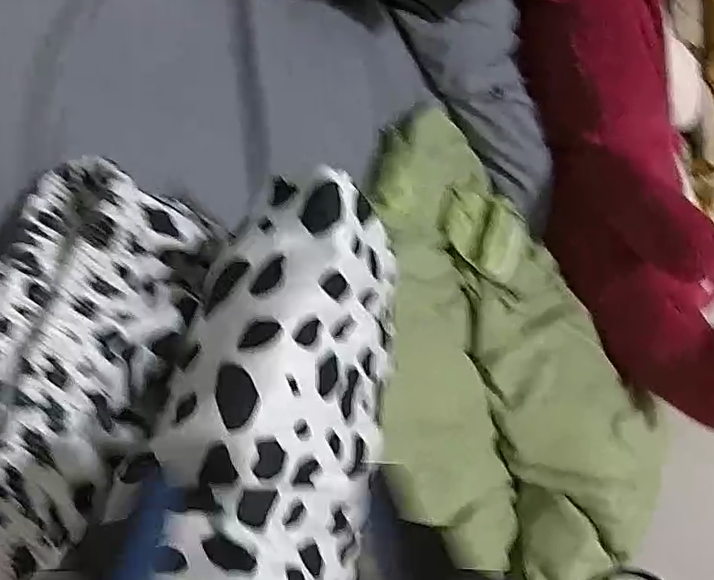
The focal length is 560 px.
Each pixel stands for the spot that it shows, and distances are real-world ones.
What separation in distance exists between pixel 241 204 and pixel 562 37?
412mm

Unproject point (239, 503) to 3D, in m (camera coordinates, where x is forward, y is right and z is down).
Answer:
(0.108, -0.024, 0.044)

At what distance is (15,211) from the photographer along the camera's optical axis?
0.174 m

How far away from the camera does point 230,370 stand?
12.5 cm

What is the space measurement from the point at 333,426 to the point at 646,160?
0.554 m

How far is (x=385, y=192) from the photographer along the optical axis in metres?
0.383

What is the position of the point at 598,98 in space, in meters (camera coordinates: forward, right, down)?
(0.525, 0.256, -0.199)

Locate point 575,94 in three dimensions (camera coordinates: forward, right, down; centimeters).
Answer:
(53.8, 23.5, -20.5)

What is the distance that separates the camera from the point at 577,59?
1.678 ft

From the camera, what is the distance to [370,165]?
15.40 inches

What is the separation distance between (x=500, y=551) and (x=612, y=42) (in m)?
0.511

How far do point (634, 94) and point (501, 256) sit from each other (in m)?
0.241

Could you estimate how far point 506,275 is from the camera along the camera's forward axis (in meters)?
0.485

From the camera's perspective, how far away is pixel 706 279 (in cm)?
55.6

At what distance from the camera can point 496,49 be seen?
0.504 meters

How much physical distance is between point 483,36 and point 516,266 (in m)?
0.218

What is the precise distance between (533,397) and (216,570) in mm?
449

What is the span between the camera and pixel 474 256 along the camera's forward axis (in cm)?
46.8
